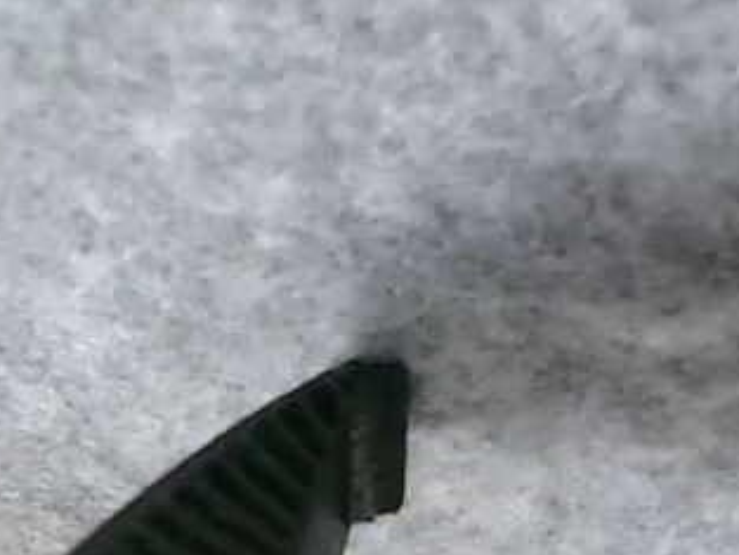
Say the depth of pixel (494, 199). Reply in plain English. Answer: About 87 mm from the camera.
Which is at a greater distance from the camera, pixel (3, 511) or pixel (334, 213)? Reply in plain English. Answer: Pixel (3, 511) sits farther back.
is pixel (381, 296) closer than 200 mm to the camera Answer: Yes.
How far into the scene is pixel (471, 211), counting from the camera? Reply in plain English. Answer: Pixel (471, 211) sits about 89 mm away.
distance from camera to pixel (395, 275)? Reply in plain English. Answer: Approximately 96 mm.
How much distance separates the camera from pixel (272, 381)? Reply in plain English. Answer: About 112 mm.
